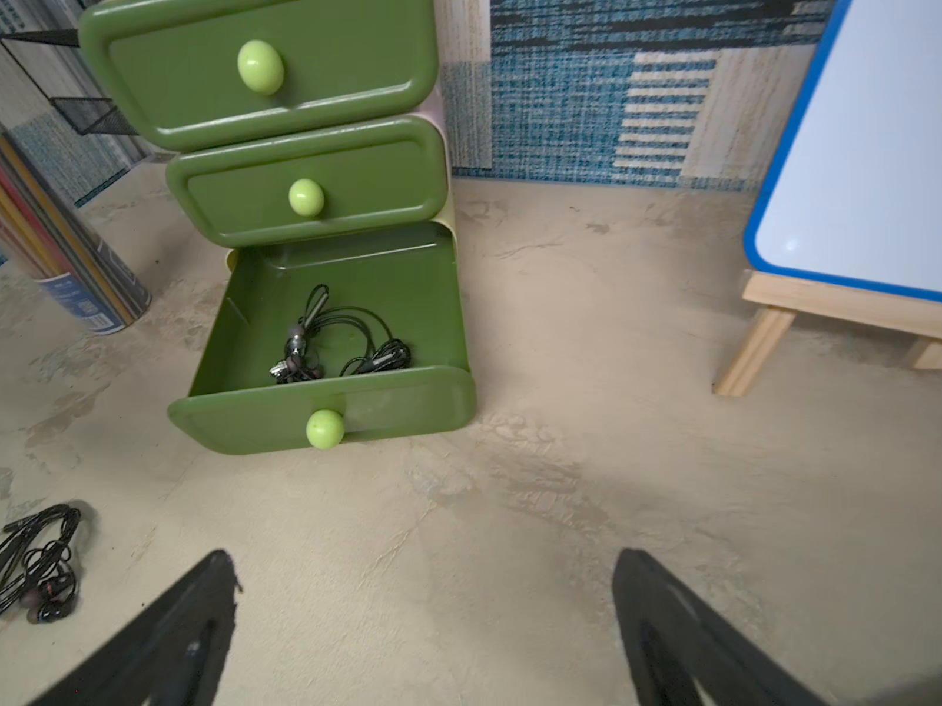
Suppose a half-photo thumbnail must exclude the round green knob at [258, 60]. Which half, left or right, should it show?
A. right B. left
A
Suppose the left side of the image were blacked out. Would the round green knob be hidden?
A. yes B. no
A
